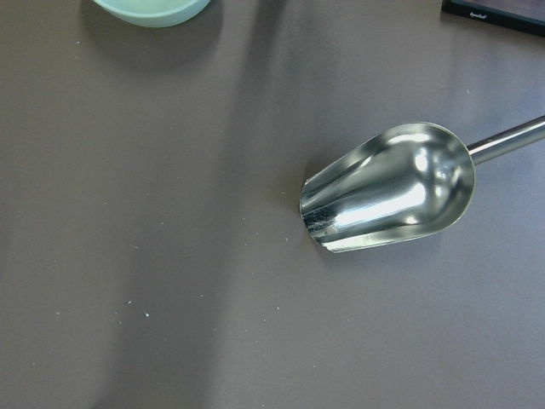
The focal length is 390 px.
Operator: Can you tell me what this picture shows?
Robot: A shiny metal scoop lies on a dark grey surface, with part of a pale green dish at the top left and the corner of a black object at the top right.
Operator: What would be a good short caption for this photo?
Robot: A shiny metal scoop resting on a grey tabletop.
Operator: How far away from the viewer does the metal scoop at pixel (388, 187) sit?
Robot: 13.5 inches
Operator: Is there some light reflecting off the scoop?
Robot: Yes, it has bright reflections.
